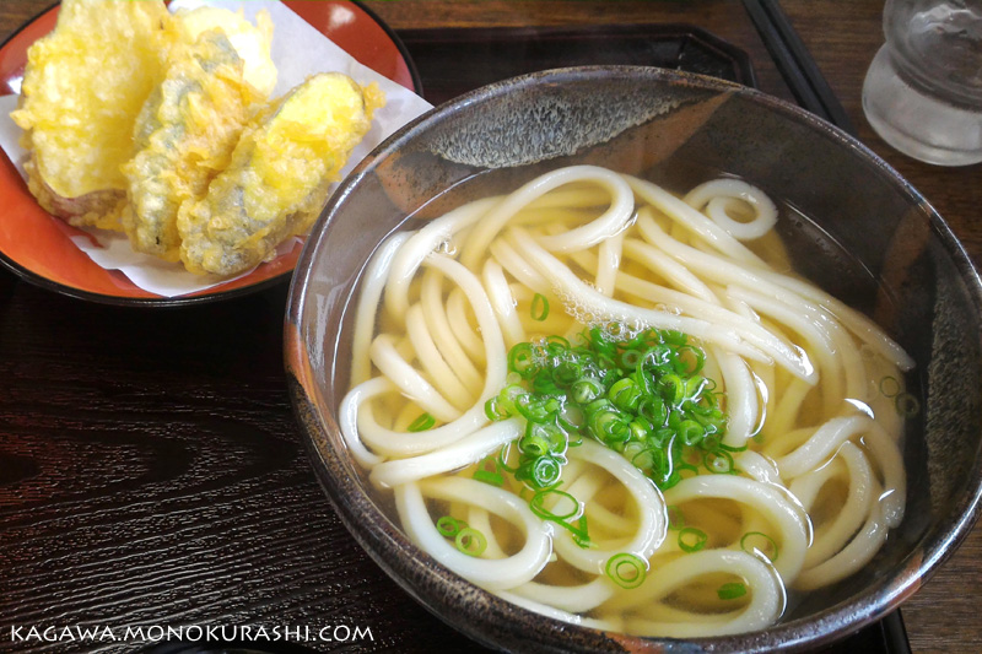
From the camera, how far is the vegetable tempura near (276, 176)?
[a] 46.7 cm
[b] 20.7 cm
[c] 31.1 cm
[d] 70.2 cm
[c]
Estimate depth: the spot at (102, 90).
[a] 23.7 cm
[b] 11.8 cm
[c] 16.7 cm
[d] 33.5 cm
[d]
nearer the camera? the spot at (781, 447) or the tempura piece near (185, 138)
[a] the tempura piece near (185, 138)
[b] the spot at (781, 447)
[b]
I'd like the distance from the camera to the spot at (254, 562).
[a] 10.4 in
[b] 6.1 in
[a]
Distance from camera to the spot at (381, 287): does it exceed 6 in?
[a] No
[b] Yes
[b]
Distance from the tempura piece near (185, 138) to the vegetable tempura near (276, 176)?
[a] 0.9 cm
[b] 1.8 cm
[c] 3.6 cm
[c]
